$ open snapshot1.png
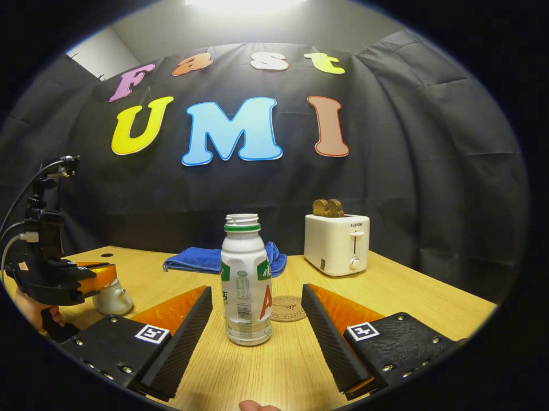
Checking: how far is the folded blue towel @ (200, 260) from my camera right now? approx. 45.8 cm
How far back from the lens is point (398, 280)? approx. 32.5 cm
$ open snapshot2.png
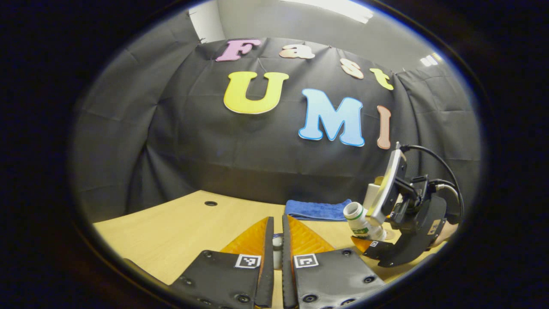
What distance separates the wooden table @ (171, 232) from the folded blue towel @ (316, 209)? approx. 55.2 cm
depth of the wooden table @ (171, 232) approx. 23.2 cm
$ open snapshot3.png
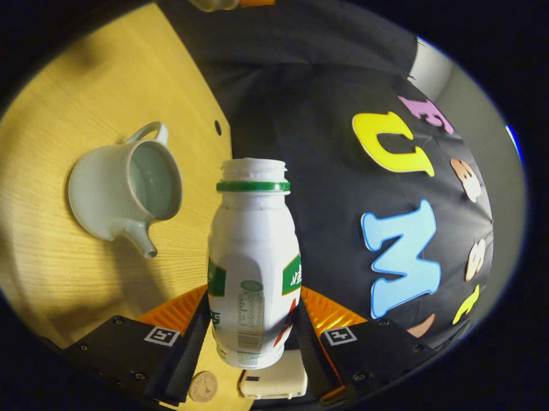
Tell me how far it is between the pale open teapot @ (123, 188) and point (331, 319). approx. 13.0 cm
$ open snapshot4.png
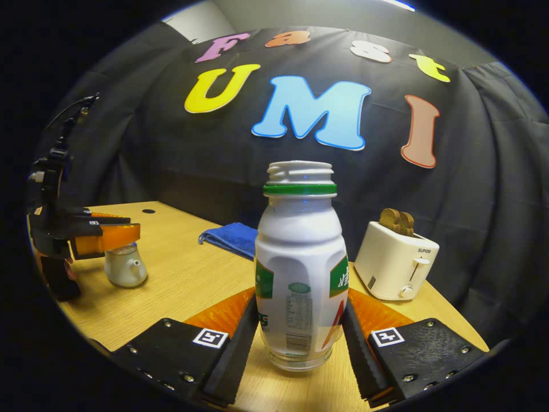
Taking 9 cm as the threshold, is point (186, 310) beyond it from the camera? yes
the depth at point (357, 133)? approx. 45.0 cm
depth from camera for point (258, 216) approx. 59.2 cm
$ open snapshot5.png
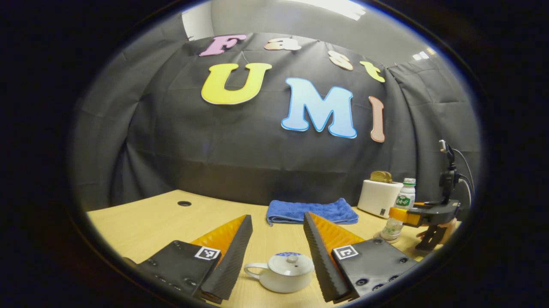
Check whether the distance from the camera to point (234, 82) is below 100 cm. yes
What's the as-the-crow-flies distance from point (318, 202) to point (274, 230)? approx. 31.1 cm
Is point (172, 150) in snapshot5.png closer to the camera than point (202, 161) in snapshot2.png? yes
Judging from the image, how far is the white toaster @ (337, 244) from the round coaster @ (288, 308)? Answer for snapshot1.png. approx. 19.9 cm
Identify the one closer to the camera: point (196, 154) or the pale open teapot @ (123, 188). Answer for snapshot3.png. the pale open teapot @ (123, 188)
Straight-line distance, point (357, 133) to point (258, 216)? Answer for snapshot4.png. approx. 42.6 cm
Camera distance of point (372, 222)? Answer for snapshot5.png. approx. 35.6 cm
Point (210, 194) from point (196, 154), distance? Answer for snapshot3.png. approx. 10.5 cm
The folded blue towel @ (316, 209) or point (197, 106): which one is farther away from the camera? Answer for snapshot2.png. point (197, 106)
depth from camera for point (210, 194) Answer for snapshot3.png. approx. 38.5 cm
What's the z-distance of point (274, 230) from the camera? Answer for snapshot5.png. approx. 34.6 cm
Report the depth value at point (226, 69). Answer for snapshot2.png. approx. 67.0 cm
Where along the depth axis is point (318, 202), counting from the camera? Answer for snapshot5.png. approx. 57.8 cm
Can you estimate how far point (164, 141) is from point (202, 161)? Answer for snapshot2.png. approx. 29.2 cm
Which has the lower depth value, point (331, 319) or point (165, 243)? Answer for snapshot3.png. point (331, 319)
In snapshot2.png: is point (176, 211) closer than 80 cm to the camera yes
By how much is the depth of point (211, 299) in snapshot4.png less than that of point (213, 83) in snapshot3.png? 26.1 cm
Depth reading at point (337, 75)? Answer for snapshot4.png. approx. 43.5 cm
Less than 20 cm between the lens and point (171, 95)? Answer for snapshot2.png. no
